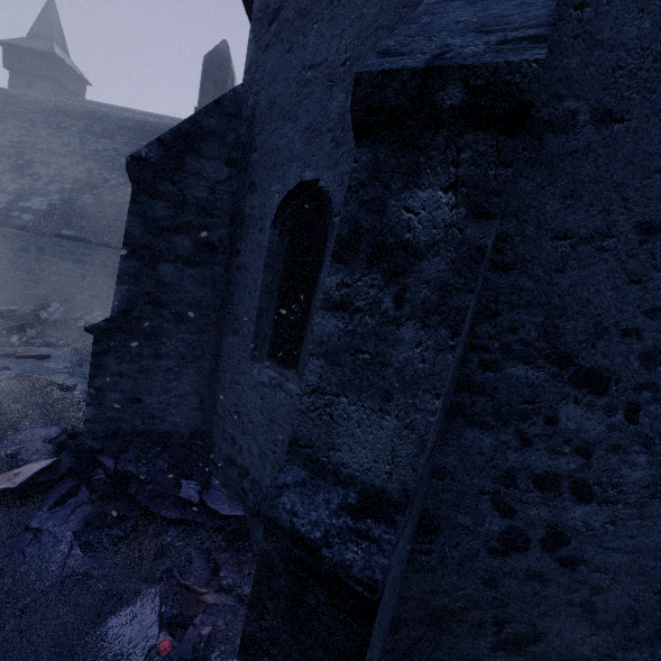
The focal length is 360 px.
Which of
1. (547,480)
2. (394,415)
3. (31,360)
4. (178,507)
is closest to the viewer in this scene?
(394,415)

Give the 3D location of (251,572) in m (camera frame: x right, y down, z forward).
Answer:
(-0.78, 2.41, 3.50)

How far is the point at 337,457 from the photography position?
1.61 m

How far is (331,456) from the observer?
1.62 metres

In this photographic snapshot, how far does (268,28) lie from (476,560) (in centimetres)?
551

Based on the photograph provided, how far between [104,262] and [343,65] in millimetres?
12827

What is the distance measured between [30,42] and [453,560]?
137 feet

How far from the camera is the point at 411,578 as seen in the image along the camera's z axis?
8.72 feet

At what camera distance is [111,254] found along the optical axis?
12826mm

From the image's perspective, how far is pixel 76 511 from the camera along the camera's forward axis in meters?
3.51

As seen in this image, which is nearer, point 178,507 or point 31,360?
point 178,507

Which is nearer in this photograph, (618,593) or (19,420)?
(618,593)

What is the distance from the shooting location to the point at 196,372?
4521 millimetres

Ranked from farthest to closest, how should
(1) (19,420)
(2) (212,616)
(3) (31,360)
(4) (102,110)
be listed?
(4) (102,110)
(3) (31,360)
(1) (19,420)
(2) (212,616)

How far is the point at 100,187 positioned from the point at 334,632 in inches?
680

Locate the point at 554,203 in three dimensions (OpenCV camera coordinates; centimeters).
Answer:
(138, -78, 226)

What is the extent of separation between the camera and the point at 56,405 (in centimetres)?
590

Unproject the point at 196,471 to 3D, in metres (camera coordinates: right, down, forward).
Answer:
(-1.72, 1.82, 4.55)

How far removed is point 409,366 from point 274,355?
2.54 m

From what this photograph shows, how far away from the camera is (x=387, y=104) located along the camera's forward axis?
1.44 metres

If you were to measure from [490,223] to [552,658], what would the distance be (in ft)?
11.4

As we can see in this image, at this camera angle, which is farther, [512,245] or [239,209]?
[239,209]

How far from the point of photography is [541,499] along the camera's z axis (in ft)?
8.45
